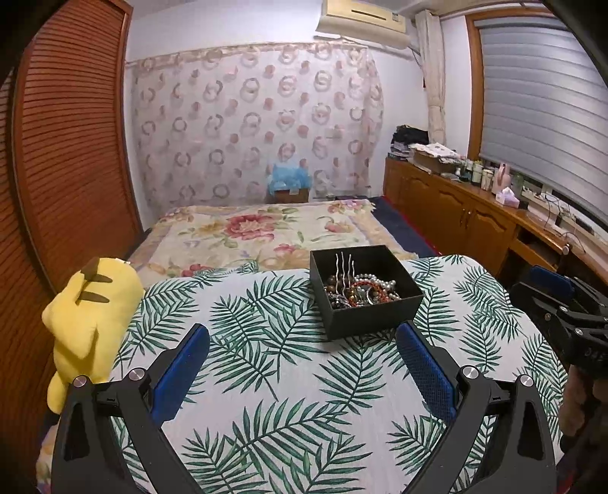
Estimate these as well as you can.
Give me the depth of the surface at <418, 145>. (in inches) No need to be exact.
Approximately 63 inches

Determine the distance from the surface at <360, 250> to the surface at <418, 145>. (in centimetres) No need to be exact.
Approximately 175 centimetres

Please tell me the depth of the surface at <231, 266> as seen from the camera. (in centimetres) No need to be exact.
Approximately 88 centimetres

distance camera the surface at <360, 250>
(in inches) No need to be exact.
Approximately 14 inches

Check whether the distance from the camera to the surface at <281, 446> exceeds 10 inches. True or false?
False

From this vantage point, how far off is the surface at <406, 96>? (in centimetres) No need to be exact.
Approximately 175 centimetres

